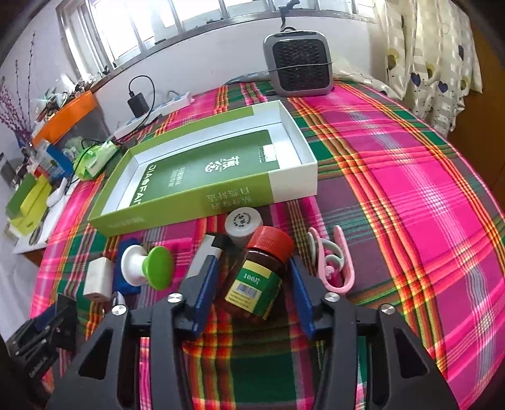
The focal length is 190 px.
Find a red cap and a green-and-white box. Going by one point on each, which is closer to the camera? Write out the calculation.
Red cap: pixel (270, 239), depth ≈ 11.0 cm
Green-and-white box: pixel (228, 161), depth ≈ 21.0 cm
Depths: 11.0 < 21.0
Closer: red cap
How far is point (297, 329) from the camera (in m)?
0.097
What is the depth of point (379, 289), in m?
0.097
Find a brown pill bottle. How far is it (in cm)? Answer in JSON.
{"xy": [248, 294], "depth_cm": 9.6}
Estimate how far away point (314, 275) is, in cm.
11.5
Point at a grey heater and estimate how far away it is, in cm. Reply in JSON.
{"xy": [299, 60], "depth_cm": 24.5}
